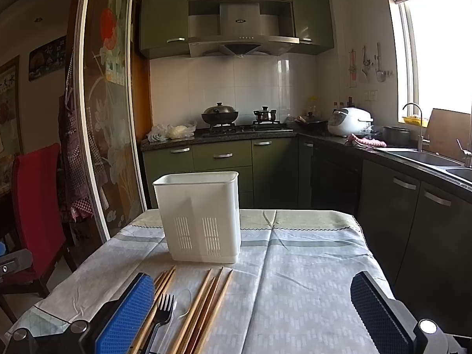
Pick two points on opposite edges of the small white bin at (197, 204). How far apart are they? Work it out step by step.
Physical size ≈ 16.8 cm
Edges: (195, 173), (198, 261)
Size in pixels = √((198 - 195)² + (261 - 173)²) = 88 px
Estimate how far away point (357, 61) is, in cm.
166.0
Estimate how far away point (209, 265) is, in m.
0.440
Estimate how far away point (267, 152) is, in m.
1.944
